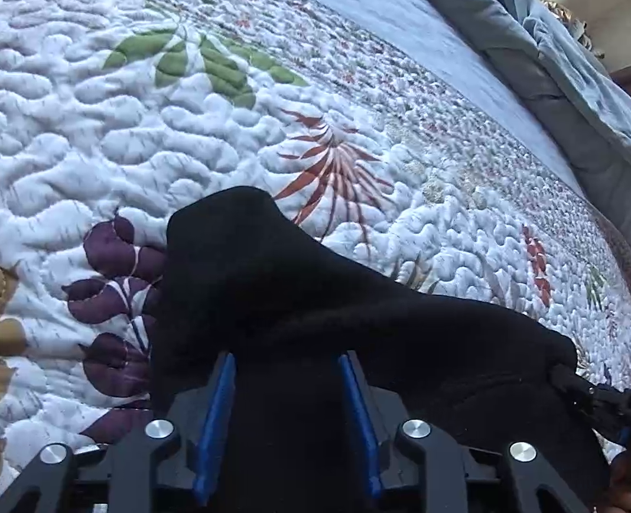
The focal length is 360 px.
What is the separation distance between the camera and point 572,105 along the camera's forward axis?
0.60 meters

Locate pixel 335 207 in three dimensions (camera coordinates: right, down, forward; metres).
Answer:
(0.011, -0.026, 0.193)

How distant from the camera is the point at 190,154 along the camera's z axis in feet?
0.49

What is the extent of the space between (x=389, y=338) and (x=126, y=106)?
15.3cm

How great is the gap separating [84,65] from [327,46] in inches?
8.26

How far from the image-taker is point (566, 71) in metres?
0.58

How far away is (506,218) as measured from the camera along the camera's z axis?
0.33 m

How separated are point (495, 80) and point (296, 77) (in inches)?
21.86

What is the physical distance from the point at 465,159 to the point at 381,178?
15.5 centimetres

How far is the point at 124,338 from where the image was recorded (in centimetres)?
10.8

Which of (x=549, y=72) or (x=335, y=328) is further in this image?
(x=549, y=72)

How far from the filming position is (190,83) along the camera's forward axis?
0.546 ft

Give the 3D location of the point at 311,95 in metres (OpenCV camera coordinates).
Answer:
(-0.001, -0.107, 0.225)

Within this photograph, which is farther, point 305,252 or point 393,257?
point 393,257

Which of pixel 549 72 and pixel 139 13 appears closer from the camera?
pixel 139 13

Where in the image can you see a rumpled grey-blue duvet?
(571, 61)

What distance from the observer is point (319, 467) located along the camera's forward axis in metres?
0.11

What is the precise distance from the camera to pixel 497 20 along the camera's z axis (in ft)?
1.92
